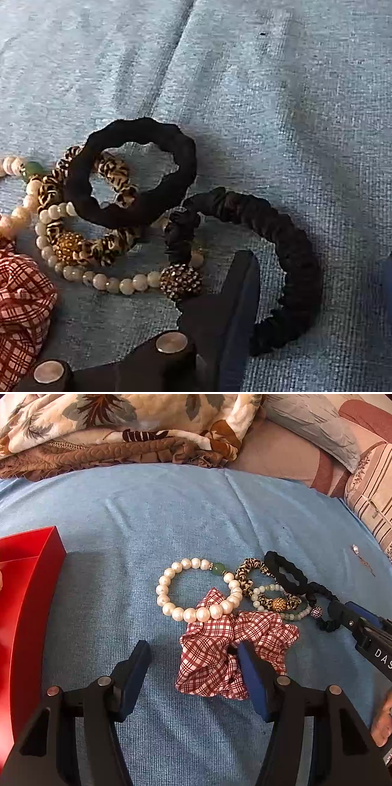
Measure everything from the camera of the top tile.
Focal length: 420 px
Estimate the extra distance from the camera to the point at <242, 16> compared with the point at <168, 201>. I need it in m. 0.063 m
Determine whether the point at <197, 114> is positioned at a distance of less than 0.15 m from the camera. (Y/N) N
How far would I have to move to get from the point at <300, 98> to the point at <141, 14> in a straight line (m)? 0.144 m
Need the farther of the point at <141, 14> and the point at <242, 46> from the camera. The point at <141, 14>
